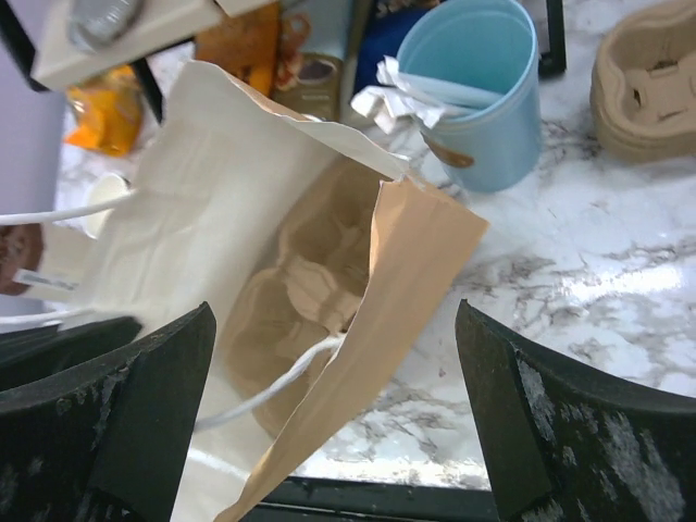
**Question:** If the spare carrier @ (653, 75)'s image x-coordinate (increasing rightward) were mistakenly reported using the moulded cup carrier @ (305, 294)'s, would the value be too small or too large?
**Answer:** too small

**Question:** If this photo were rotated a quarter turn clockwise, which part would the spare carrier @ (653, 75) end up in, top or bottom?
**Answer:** bottom

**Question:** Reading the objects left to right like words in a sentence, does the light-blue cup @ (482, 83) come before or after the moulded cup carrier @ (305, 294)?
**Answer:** after

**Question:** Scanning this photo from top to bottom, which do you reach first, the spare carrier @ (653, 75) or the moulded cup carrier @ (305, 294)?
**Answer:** the spare carrier

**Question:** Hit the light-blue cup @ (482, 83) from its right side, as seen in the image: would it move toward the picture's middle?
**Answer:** yes

